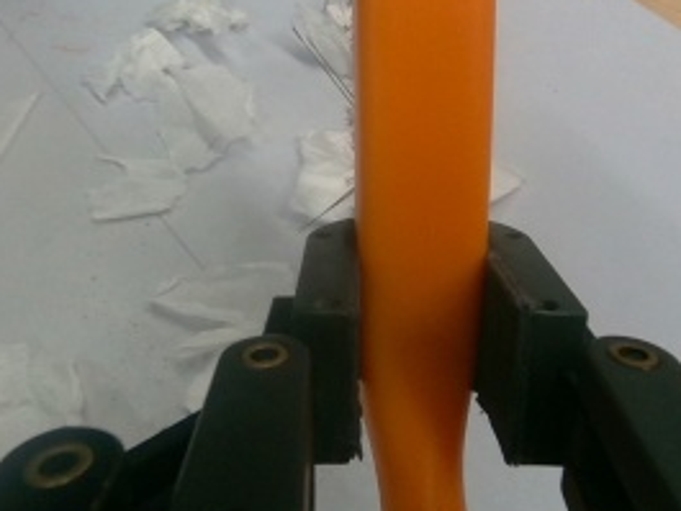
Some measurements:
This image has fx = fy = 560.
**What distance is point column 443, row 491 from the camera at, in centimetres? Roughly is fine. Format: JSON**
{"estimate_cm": 10}

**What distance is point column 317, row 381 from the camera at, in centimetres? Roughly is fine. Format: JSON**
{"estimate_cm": 8}

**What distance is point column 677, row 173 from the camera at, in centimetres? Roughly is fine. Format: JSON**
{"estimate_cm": 26}

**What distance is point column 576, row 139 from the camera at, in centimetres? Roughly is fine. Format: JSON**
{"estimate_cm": 27}

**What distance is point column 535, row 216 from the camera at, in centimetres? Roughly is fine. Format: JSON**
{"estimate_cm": 25}

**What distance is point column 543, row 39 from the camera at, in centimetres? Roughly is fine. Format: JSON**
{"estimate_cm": 30}

